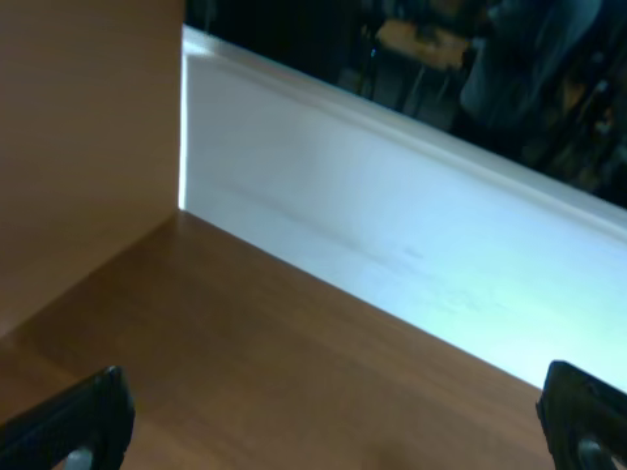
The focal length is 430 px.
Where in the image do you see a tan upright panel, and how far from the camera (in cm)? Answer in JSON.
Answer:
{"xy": [39, 170], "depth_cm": 61.0}

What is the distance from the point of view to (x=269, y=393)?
706 millimetres

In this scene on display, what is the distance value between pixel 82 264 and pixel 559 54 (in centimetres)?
85.7

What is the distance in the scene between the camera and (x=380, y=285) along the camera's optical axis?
0.880m

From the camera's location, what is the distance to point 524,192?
0.653m

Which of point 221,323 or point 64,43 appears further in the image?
point 221,323

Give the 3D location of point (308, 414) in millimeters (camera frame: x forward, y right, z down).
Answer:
(692, -7, 293)

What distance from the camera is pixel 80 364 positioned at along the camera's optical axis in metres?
0.679

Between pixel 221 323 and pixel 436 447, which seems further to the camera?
pixel 221 323

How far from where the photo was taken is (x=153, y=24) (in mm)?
683

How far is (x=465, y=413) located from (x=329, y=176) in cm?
50.2

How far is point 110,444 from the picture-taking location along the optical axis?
8.9 cm

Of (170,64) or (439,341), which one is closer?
(170,64)

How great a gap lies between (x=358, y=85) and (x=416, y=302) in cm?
43.9

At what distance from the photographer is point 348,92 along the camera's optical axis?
764 mm

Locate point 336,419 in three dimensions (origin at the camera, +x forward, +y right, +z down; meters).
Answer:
(0.695, 0.038, 0.304)

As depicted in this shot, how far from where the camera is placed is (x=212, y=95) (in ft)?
2.698

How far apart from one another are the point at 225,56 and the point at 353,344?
585 millimetres

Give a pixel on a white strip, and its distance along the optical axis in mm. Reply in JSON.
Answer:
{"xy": [446, 248], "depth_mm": 766}
